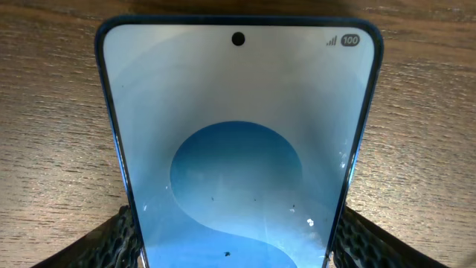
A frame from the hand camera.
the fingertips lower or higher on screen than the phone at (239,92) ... Lower.
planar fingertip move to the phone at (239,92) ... Right: 0.1 cm / up: 5.4 cm.
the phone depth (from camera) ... 6.5 cm.
